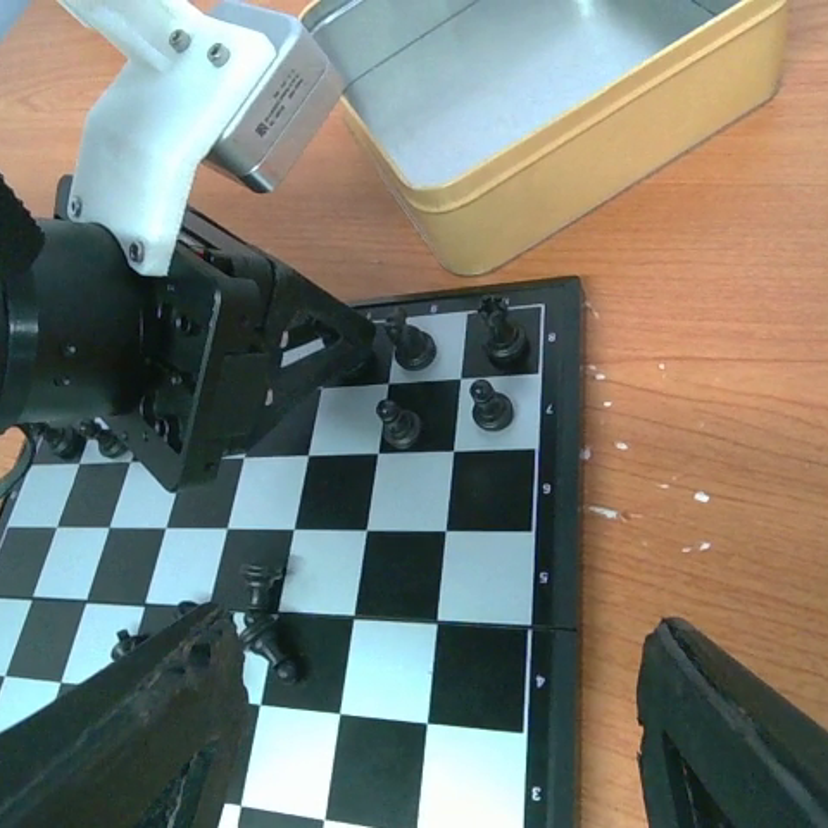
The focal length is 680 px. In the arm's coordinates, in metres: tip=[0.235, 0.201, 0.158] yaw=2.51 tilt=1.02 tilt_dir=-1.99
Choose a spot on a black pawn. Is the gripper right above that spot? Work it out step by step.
Black pawn: pixel (494, 413)
Going straight down, the gripper lands at: (595, 719)
Offset right in the picture ≈ -0.023 m
Offset up in the picture ≈ 0.104 m
Picture right, in the arm's axes = (cos(yaw), sin(yaw)) = (cos(2.51), sin(2.51)) = (-0.807, 0.590)
Picture up, in the arm's axes = (-sin(yaw), cos(yaw)) = (-0.590, -0.807)
Move = offset right × picture right + offset up × picture up = -0.023 × (-0.807, 0.590) + 0.104 × (-0.590, -0.807) = (-0.043, -0.097) m
New position = tip + move = (0.235, 0.201) + (-0.043, -0.097) = (0.192, 0.104) m
Length of the move = √((-0.043)² + (-0.097)²) = 0.106 m
Lined up (within 0.02 m)? 0.106 ≥ 0.02, so no
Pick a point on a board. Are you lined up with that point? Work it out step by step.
Board: pixel (428, 599)
Going straight down, the gripper lands at: (595, 719)
Offset right in the picture ≈ -0.051 m
Offset up in the picture ≈ 0.039 m
Picture right, in the arm's axes = (cos(yaw), sin(yaw)) = (cos(2.51), sin(2.51)) = (-0.807, 0.590)
Picture up, in the arm's axes = (-sin(yaw), cos(yaw)) = (-0.590, -0.807)
Move = offset right × picture right + offset up × picture up = -0.051 × (-0.807, 0.590) + 0.039 × (-0.590, -0.807) = (0.018, -0.062) m
New position = tip + move = (0.235, 0.201) + (0.018, -0.062) = (0.253, 0.139) m
Length of the move = √(0.018² + (-0.062)²) = 0.065 m
Lined up (within 0.02 m)? 0.065 ≥ 0.02, so no
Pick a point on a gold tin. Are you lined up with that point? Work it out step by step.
Gold tin: pixel (504, 116)
Going straight down, the gripper lands at: (595, 719)
Offset right in the picture ≈ -0.015 m
Offset up in the picture ≈ 0.290 m
Picture right, in the arm's axes = (cos(yaw), sin(yaw)) = (cos(2.51), sin(2.51)) = (-0.807, 0.590)
Picture up, in the arm's axes = (-sin(yaw), cos(yaw)) = (-0.590, -0.807)
Move = offset right × picture right + offset up × picture up = -0.015 × (-0.807, 0.590) + 0.290 × (-0.590, -0.807) = (-0.159, -0.243) m
New position = tip + move = (0.235, 0.201) + (-0.159, -0.243) = (0.076, -0.042) m
Length of the move = √((-0.159)² + (-0.243)²) = 0.290 m
Lined up (within 0.02 m)? 0.290 ≥ 0.02, so no
